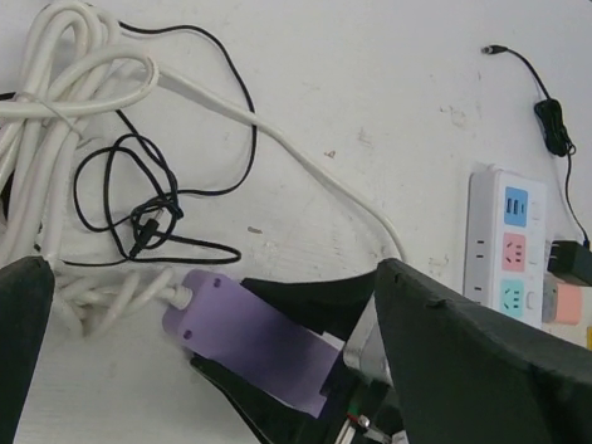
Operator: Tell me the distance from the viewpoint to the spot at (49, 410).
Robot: 309 millimetres
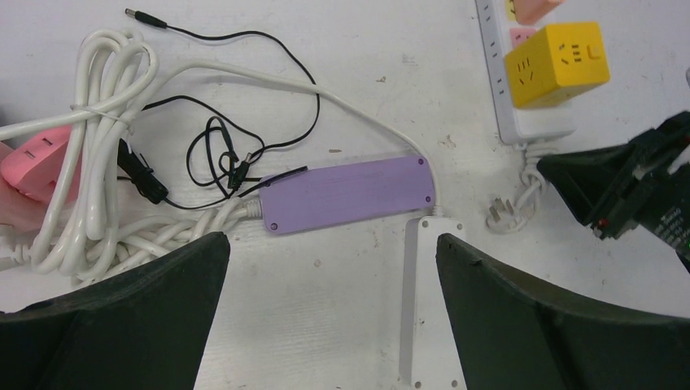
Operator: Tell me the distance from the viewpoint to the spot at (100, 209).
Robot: 197 millimetres
